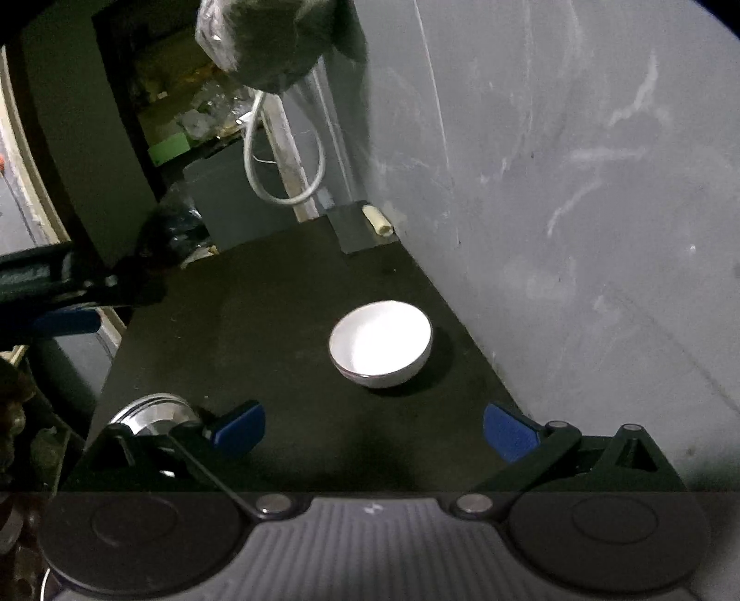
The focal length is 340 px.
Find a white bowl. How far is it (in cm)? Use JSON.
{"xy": [381, 343], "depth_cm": 29.0}
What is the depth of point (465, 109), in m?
0.174
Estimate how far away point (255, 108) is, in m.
0.567
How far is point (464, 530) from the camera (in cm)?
4.7
